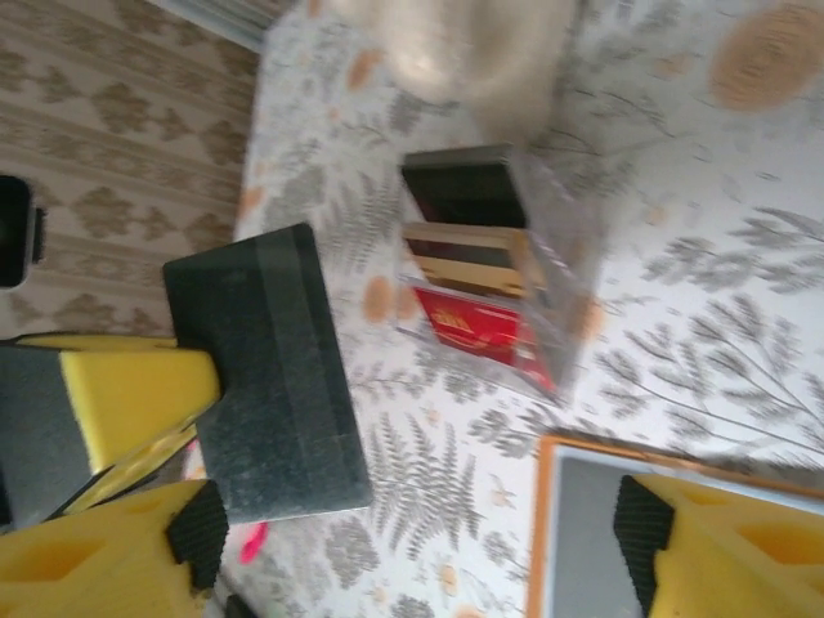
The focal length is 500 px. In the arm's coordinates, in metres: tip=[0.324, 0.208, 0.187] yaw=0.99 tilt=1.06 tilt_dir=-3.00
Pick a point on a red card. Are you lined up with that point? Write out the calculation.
Red card: at (479, 328)
Spot straight below the gripper: (750, 465)
Offset right in the image ≈ -0.110 m
Offset up in the image ≈ 0.073 m
Image right, in the arm's axes = (cos(yaw), sin(yaw)) = (cos(0.99), sin(0.99)) = (0.549, 0.836)
Image up, in the arm's axes = (-sin(yaw), cos(yaw)) = (-0.836, 0.549)
Move = offset right · image right + offset up · image up = -0.110 · (0.549, 0.836) + 0.073 · (-0.836, 0.549) = (-0.121, -0.052) m
Goal = tip + move = (0.324, 0.208) + (-0.121, -0.052) = (0.203, 0.156) m
Distance to move = √((-0.121)² + (-0.052)²) = 0.132 m
Lined up (within 0.02 m)? 0.132 ≥ 0.02, so no
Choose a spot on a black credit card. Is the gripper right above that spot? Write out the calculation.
Black credit card: at (466, 191)
Spot straight below the gripper: (750, 465)
Offset right in the image ≈ -0.085 m
Offset up in the image ≈ 0.137 m
Image right, in the arm's axes = (cos(yaw), sin(yaw)) = (cos(0.99), sin(0.99)) = (0.549, 0.836)
Image up, in the arm's axes = (-sin(yaw), cos(yaw)) = (-0.836, 0.549)
Move = offset right · image right + offset up · image up = -0.085 · (0.549, 0.836) + 0.137 · (-0.836, 0.549) = (-0.161, 0.004) m
Goal = tip + move = (0.324, 0.208) + (-0.161, 0.004) = (0.163, 0.212) m
Distance to move = √((-0.161)² + 0.004²) = 0.161 m
Lined up (within 0.02 m)? 0.161 ≥ 0.02, so no
